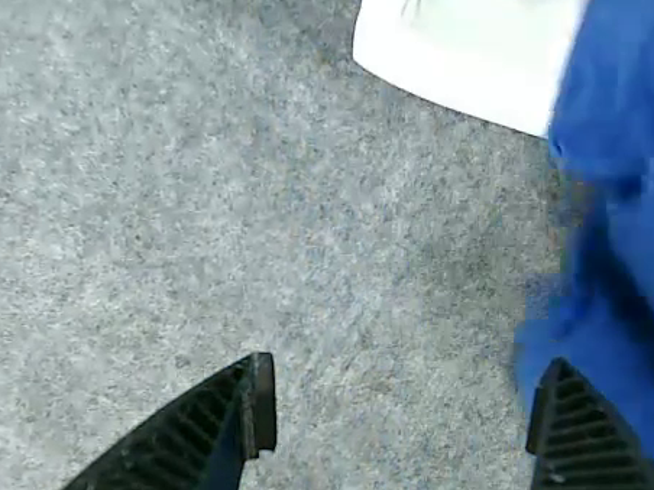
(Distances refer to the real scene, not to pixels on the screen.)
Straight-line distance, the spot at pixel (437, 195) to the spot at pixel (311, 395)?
7.1 cm
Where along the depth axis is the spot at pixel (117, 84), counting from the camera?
18.2 cm
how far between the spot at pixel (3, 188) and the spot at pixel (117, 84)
4.6 cm
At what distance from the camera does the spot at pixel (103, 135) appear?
18.4 cm
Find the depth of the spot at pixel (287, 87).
18.2 cm
